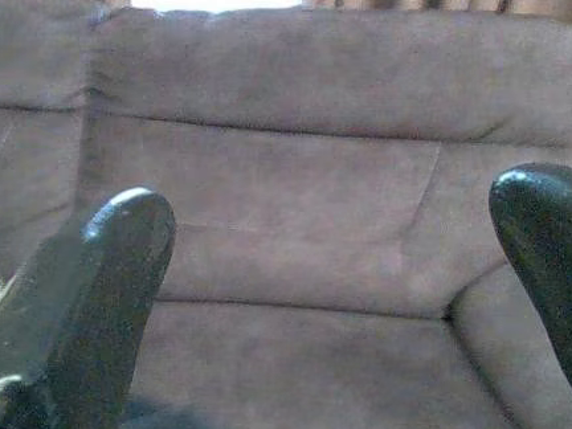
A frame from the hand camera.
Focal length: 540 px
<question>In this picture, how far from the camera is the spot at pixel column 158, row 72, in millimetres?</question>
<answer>904 millimetres.</answer>
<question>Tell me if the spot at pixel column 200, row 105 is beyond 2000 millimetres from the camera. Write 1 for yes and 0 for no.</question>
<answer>0</answer>
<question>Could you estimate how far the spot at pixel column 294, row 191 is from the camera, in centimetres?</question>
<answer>91.0 centimetres.</answer>
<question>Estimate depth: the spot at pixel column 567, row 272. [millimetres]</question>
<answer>82 millimetres.</answer>
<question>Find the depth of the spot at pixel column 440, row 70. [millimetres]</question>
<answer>932 millimetres.</answer>
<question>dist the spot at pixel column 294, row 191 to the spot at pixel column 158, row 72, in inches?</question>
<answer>12.1 inches.</answer>
